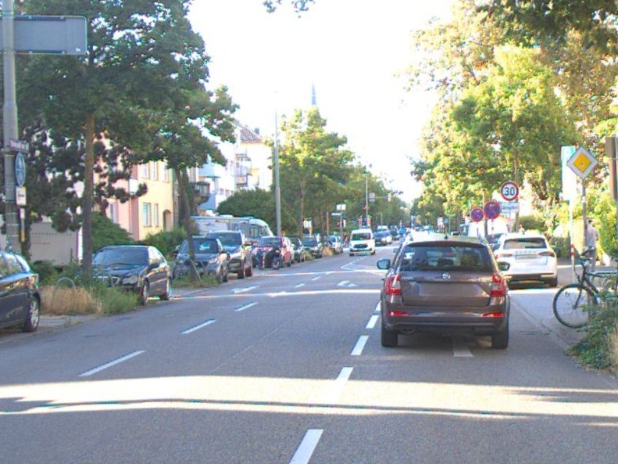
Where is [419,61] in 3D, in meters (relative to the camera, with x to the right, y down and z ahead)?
(5.51, -8.17, 63.31)

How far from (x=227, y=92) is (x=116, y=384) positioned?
31.8 meters

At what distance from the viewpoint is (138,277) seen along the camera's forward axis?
31314mm

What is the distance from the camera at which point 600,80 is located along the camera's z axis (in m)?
59.1

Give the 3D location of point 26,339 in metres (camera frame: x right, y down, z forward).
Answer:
(-4.71, 1.73, 21.99)

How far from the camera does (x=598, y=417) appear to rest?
10403mm

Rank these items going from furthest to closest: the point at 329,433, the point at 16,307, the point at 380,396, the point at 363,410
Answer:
the point at 16,307
the point at 380,396
the point at 363,410
the point at 329,433

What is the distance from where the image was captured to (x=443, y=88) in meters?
62.5

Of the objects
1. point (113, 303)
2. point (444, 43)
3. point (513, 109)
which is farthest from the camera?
point (444, 43)

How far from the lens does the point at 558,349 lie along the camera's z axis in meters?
16.6

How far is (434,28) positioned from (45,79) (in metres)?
37.0

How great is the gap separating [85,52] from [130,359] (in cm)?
991

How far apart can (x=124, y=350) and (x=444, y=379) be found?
20.7 ft

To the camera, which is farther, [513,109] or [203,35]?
[513,109]

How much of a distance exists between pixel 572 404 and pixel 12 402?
5.35 metres

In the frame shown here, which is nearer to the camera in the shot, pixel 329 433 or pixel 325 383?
pixel 329 433

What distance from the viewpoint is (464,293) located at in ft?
51.9

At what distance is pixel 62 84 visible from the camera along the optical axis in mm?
29266

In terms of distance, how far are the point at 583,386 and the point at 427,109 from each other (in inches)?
2111

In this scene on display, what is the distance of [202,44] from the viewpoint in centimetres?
3050

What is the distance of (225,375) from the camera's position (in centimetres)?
1350

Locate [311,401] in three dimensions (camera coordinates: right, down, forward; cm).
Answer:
(2, 146, 1153)

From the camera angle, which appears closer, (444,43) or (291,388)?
(291,388)
